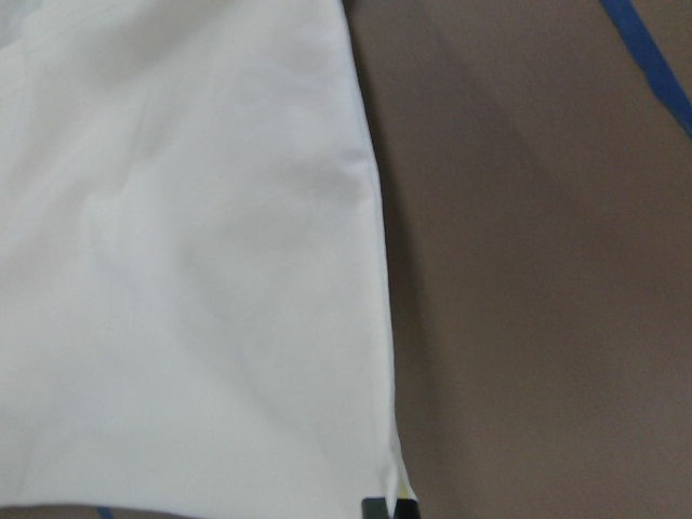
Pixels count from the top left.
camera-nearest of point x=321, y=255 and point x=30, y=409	Point x=321, y=255.
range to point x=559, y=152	23 centimeters.
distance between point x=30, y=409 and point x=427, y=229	27 centimeters.
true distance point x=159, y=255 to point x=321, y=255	10 centimeters.
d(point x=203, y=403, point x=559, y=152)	22 centimeters.
